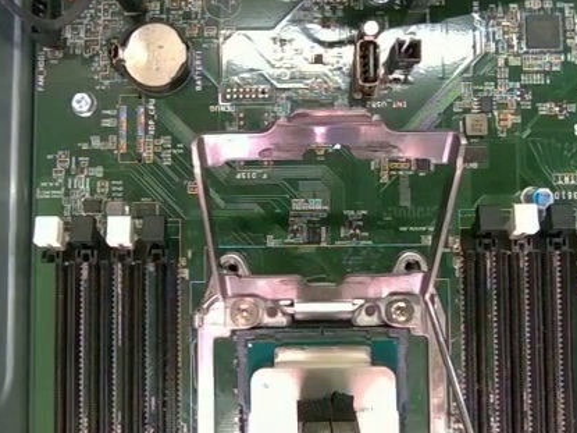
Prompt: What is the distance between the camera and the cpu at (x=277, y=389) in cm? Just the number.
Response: 16.3

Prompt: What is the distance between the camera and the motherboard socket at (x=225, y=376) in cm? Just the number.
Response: 17.0

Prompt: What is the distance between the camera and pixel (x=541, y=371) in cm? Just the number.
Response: 16.7

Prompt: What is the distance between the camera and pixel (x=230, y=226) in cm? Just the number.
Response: 17.3

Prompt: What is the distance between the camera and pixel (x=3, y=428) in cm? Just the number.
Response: 16.2

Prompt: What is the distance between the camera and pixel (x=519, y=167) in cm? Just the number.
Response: 17.2

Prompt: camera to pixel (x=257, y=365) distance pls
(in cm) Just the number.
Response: 16.5

